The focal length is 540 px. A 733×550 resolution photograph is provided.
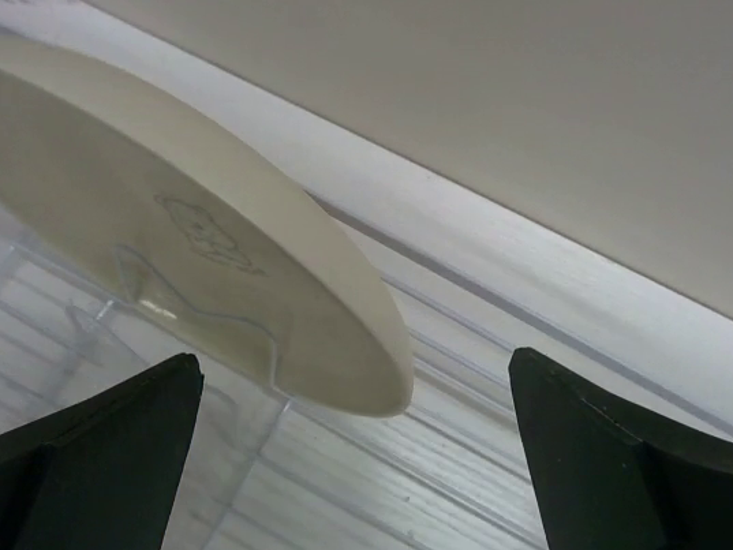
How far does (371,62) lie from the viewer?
0.29m

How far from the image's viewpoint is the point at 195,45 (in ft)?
1.12

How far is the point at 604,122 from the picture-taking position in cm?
26.6

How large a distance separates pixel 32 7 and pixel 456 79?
27.5 cm

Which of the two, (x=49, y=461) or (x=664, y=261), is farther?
(x=664, y=261)

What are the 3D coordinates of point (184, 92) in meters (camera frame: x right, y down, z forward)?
(-0.115, -0.116, 0.340)

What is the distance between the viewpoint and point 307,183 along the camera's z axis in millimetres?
335

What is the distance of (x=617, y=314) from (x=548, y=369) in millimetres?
249

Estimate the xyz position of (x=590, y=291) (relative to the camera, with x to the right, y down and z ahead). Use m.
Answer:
(0.143, 0.010, 0.341)

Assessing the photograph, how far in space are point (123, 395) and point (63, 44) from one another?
1.047ft

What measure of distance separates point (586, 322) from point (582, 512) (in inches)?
10.13

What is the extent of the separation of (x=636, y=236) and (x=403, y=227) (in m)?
0.14

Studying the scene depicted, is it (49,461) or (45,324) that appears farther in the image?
(45,324)

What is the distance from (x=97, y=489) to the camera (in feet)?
0.30

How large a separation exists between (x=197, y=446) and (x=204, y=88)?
0.22m

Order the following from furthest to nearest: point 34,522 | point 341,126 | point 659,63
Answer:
point 341,126 → point 659,63 → point 34,522

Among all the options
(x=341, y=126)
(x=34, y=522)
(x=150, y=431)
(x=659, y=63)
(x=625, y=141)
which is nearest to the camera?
(x=34, y=522)

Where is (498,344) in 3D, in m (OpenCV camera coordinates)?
(0.079, 0.042, 0.321)

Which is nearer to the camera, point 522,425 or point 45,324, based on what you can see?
point 522,425

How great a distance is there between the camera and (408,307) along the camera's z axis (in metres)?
0.32

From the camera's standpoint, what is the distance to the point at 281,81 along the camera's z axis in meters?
0.34

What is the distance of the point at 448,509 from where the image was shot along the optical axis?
0.29 meters

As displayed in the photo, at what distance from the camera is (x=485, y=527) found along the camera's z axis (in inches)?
11.23
